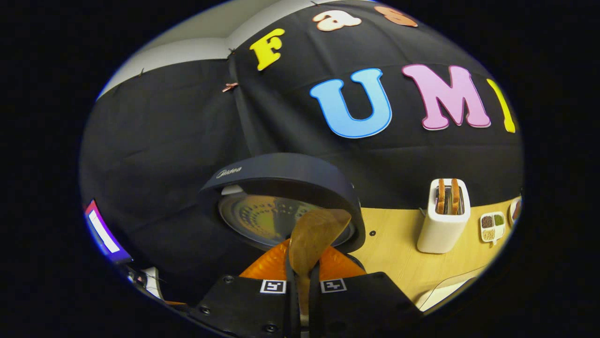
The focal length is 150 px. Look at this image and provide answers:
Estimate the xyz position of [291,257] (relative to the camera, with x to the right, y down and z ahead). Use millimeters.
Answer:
(-7, 67, 89)

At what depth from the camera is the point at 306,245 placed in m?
0.09

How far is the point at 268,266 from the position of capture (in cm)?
8.3

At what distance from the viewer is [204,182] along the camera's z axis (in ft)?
2.73

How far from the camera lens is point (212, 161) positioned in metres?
0.89

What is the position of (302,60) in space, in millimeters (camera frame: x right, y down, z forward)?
(4, -584, 510)

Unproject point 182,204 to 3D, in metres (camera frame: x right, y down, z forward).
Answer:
(-0.716, 0.217, 0.678)

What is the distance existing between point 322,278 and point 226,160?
3.490ft

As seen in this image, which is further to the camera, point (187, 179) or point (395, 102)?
point (187, 179)

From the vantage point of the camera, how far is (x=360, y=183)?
0.63 m

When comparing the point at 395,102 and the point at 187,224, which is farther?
the point at 187,224

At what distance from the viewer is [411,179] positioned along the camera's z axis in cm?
49.2

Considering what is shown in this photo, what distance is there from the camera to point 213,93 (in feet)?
2.70

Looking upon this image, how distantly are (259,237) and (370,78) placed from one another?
64.1 centimetres

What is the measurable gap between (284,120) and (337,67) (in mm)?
388

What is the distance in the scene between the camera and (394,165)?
1.693 feet

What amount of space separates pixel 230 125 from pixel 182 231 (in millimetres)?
839

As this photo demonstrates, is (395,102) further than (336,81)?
No

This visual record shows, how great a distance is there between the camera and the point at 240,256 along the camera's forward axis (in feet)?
2.90

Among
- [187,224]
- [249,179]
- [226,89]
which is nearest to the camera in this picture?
[249,179]

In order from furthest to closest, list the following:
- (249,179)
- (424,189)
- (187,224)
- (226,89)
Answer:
(226,89) → (187,224) → (424,189) → (249,179)

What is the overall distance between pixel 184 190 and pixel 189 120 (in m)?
0.52

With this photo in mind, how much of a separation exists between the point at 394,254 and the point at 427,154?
1.375ft
